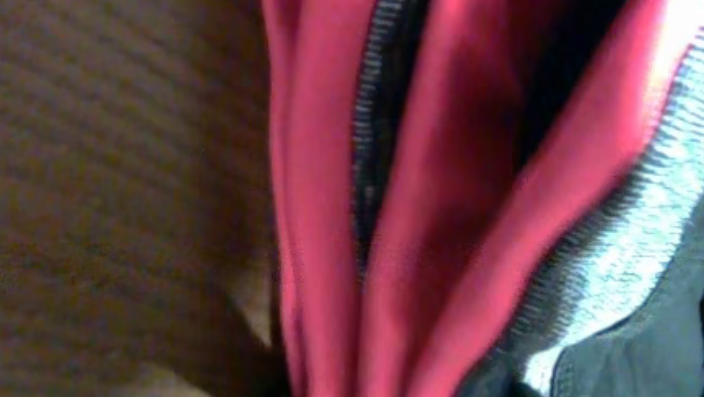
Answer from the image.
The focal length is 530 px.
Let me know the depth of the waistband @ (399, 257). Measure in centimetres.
7.5 centimetres

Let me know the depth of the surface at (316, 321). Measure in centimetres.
7.9 centimetres

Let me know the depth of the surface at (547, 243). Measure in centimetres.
6.8 centimetres

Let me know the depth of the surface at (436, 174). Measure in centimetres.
7.4 centimetres

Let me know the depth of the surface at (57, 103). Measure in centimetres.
6.0 centimetres

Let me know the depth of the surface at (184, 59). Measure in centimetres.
6.7 centimetres

